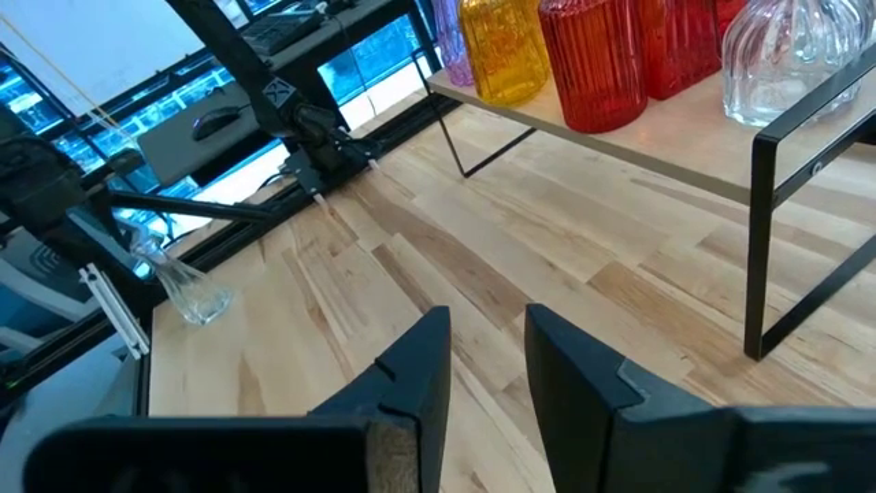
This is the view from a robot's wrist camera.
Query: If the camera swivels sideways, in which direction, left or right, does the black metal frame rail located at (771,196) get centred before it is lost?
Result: Right.
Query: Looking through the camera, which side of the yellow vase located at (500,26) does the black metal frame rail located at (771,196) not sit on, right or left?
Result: Left.
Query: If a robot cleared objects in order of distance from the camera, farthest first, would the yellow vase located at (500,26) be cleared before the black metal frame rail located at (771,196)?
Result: Yes.
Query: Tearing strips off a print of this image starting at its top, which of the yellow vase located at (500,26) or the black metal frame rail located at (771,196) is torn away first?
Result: The yellow vase.
